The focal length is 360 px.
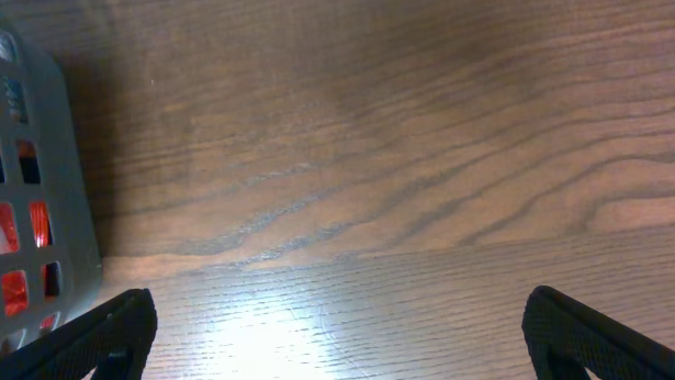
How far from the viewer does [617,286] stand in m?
0.22

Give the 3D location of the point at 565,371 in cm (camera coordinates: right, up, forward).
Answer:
(4.5, -3.6, 6.9)

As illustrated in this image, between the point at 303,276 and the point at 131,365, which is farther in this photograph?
the point at 303,276

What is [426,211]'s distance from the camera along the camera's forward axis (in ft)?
0.75

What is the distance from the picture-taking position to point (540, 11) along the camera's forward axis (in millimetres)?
220

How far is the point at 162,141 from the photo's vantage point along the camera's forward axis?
245 millimetres

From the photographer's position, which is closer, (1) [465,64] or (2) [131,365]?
(2) [131,365]

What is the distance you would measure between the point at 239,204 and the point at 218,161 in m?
0.03

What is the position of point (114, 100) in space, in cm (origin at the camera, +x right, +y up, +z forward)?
(-15.6, 6.3, 24.8)

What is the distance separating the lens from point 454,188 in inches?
8.92

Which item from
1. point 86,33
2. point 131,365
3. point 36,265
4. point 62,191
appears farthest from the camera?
point 86,33

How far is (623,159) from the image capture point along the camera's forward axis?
21.7 cm

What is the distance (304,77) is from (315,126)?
0.03 m

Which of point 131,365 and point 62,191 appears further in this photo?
point 62,191

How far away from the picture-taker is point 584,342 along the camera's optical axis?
6.6 cm

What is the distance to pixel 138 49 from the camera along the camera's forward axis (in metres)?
0.25

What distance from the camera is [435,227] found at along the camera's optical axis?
0.748 ft

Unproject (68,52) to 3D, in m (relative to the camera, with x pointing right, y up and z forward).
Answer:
(-0.192, 0.098, 0.251)

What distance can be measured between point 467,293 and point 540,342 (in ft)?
0.51

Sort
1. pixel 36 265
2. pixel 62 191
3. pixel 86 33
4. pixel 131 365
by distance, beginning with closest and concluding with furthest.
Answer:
1. pixel 131 365
2. pixel 36 265
3. pixel 62 191
4. pixel 86 33

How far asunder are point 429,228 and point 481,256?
37 mm

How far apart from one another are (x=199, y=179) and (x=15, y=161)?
0.311 feet

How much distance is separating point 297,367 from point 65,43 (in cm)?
28.0
